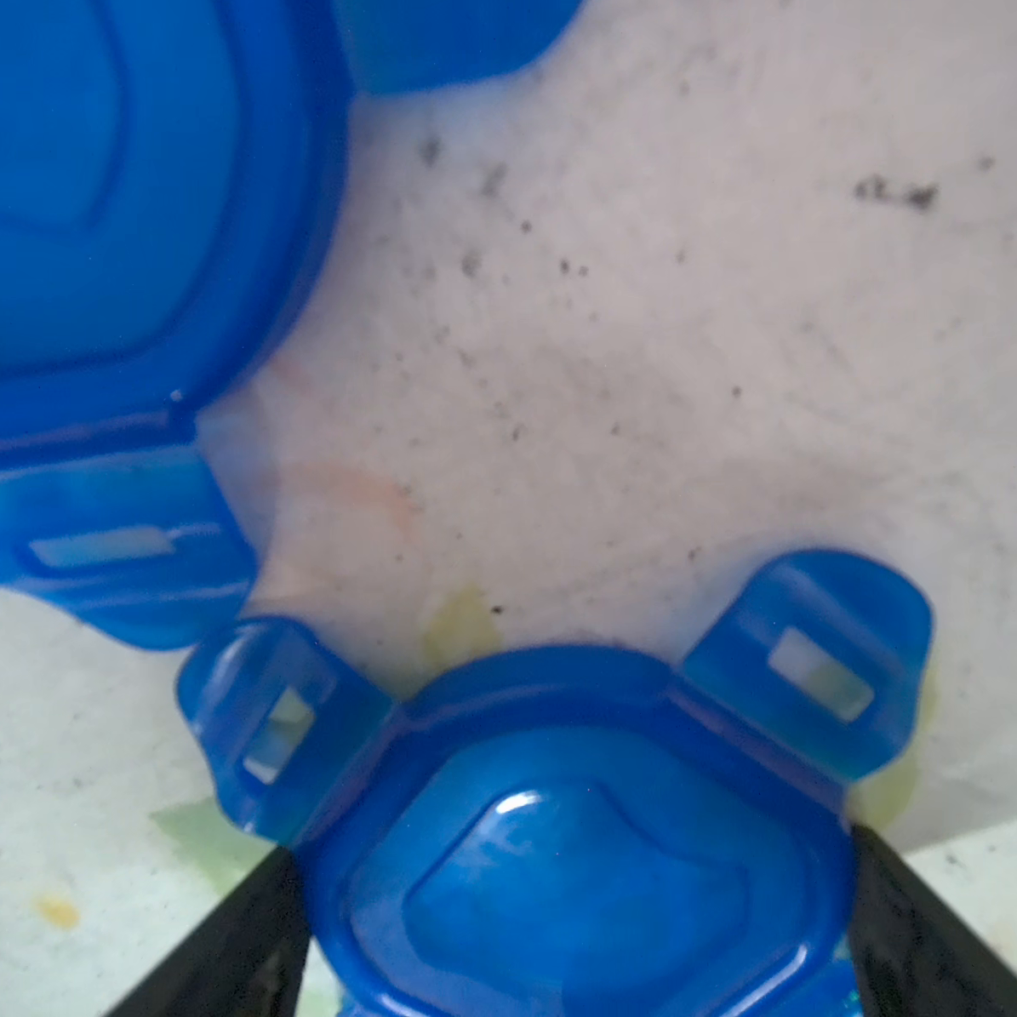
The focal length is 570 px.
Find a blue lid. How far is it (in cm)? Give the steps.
Location: (568, 837)
Endpoints: (216, 783), (843, 783)
Apparent size = 843 - 216 = 627 px
Real size ≈ 9.0 cm
Depth = focal length · real size / apparent size = 570 · 9.0 / 627 = 8.2 cm
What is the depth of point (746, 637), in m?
0.076
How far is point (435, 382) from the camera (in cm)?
6.8
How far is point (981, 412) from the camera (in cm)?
6.9
